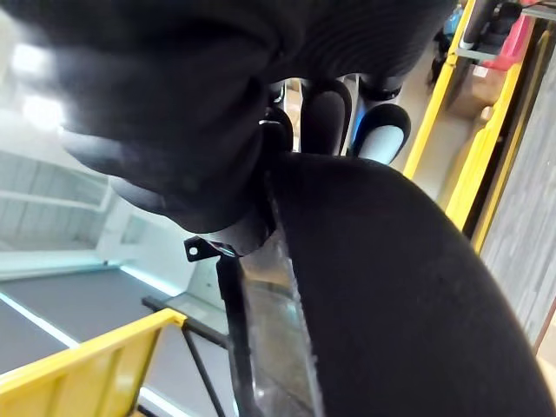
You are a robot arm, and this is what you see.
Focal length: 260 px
**Figure out whether the spot at pixel column 376, row 327 or the spot at pixel column 279, row 388 is nearer the camera.**
The spot at pixel column 376, row 327.

**From where this photo was taken, how far away is the spot at pixel column 135, row 178, in cm? A rough figure will do. Spell it out.**
Six centimetres.

**Would you say the spot at pixel column 407, row 65 or the shell at pixel column 391, row 287 is farther from the camera?**
The spot at pixel column 407, row 65.

**please estimate depth for the spot at pixel column 443, row 258
Answer in cm. A rough figure will do. Spell it out.**
Seven centimetres.

